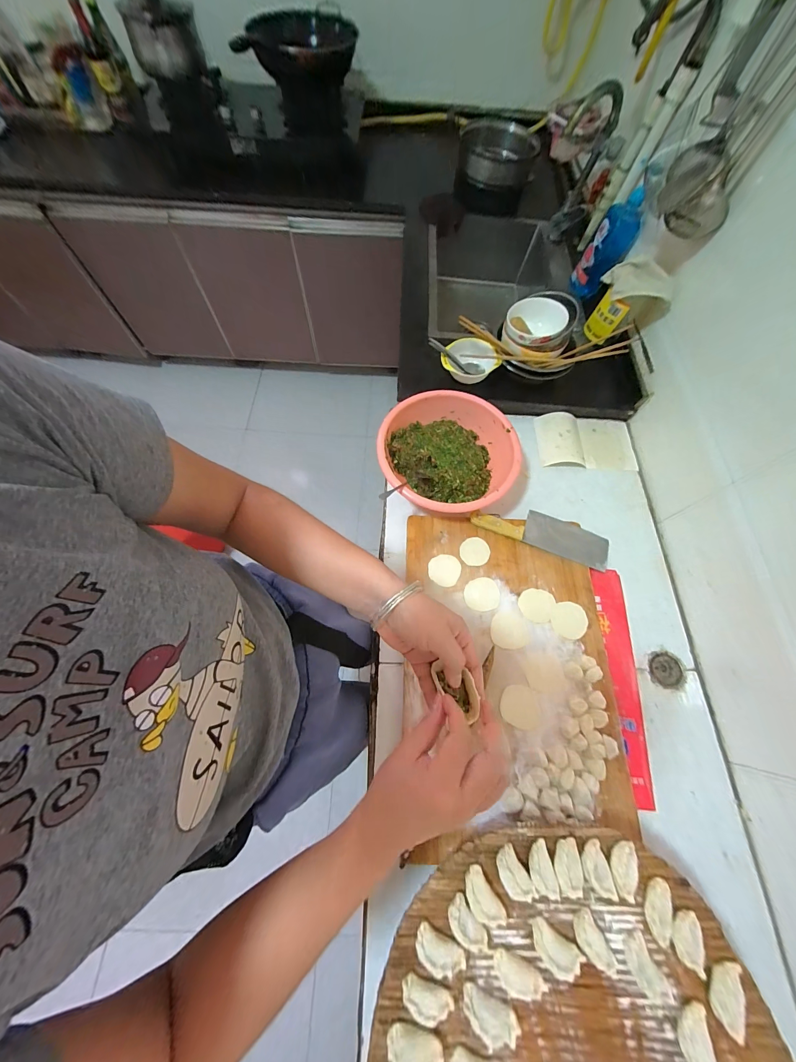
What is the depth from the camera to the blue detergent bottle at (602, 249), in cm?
85.1
